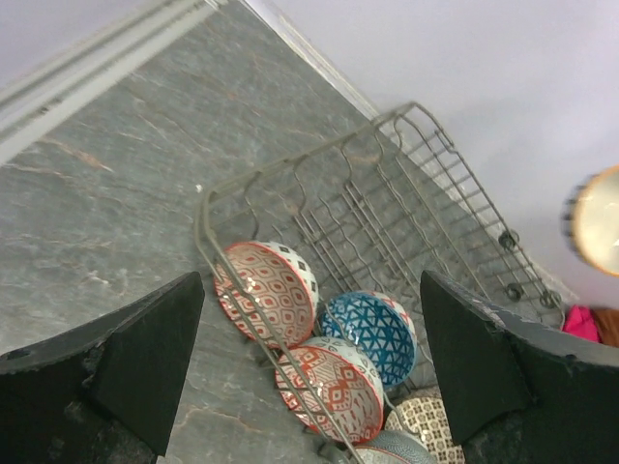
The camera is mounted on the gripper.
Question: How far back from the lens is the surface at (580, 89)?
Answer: about 51.8 centimetres

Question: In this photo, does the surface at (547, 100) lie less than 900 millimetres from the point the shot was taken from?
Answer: yes

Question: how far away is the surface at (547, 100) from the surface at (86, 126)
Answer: about 60.7 centimetres

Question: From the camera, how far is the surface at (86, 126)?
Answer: about 40.2 centimetres

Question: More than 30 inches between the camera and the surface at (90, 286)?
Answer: no

